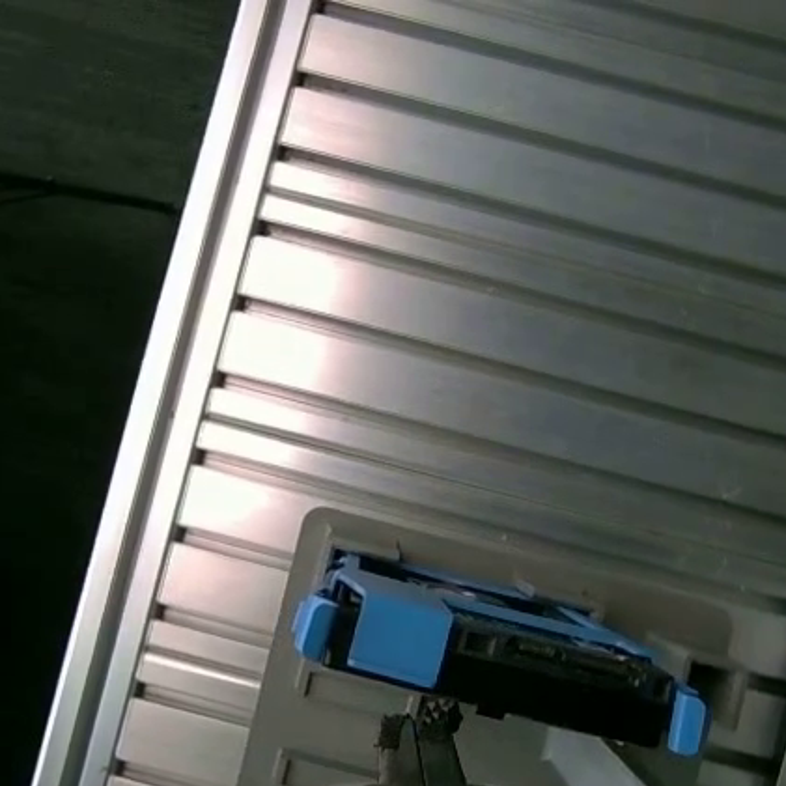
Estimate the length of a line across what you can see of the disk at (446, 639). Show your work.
True span ≈ 11.4 cm
Edge pixels: (302, 601), (706, 708)
Apparent span = sqrt((706 - 302)^2 + (708 - 601)^2) = 418 px
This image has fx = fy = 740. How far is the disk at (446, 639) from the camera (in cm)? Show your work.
Distance from the camera = focal length * true span / apparent span = 740 * 11.4 / 418 = 20.2 cm
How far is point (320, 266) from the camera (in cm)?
36.7
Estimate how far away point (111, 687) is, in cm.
36.0
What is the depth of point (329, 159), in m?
0.369
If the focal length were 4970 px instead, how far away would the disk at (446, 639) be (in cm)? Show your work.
Distance from the camera = focal length * true span / apparent span = 4970 * 11.4 / 418 = 135.5 cm
